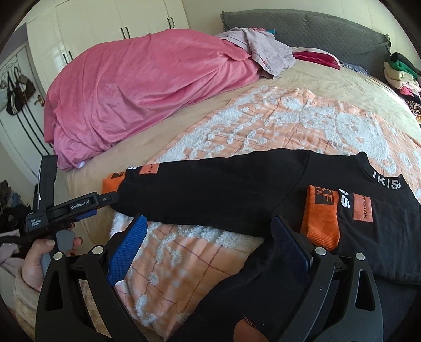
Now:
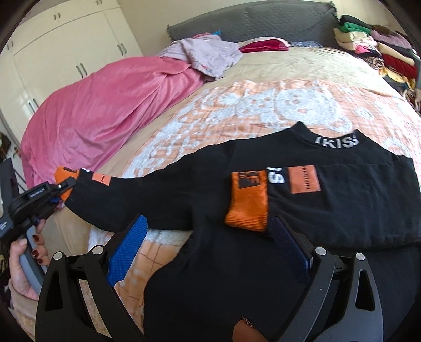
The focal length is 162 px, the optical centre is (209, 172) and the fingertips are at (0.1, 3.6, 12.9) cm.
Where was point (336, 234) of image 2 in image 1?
[378, 263]
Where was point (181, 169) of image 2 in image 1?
[251, 165]
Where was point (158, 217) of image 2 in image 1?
[216, 214]
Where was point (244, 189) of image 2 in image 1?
[319, 206]
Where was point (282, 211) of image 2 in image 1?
[348, 235]
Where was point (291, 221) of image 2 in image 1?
[354, 245]
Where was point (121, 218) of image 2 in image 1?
[166, 207]
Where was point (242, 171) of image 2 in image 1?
[318, 187]
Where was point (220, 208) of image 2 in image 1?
[291, 219]
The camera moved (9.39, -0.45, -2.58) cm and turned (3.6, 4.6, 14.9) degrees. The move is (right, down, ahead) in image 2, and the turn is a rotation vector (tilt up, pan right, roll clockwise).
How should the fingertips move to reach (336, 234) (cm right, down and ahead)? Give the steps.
In image 1: (378, 263)
Lens distortion: too large to triangulate
Depth ~ 12.5 cm
Right of the camera ~ 13.9 cm
Down from the camera ~ 6.8 cm
Offset = (right, down, depth) - fingertips = (13.9, 6.8, 12.5) - (0.1, 3.6, 12.9) = (13.8, 3.2, -0.4) cm
Between the fingers? no
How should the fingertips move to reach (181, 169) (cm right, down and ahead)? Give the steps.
In image 1: (251, 165)
Lens distortion: small
With the camera's turn undone = (251, 165) rotated by (-3.6, -4.6, -14.9) degrees = (236, 166)
Shift in x = 236 - 181 = 55 px
Pixels from centre = 236 - 209 = 27 px
Depth = (focal length * move right - pixels from centre * move ahead) / shift = (162 * 9.39 - 27 * (-2.58)) / 55 = (1521.18 - (-69.66)) / 55 = 1590.84 / 55 = 28.9 cm
Right of the camera = (x - centre x) * depth / focal length = (181 - 209) * 28.9 / 162 = -5.0 cm
Down from the camera = (y - centre y) * depth / focal length = (169 - 172) * 28.9 / 162 = -0.5 cm
Offset = (right, down, depth) - fingertips = (-5.0, -0.5, 28.9) - (0.1, 3.6, 12.9) = (-5.1, -4.1, 16.0) cm
Between the fingers? no
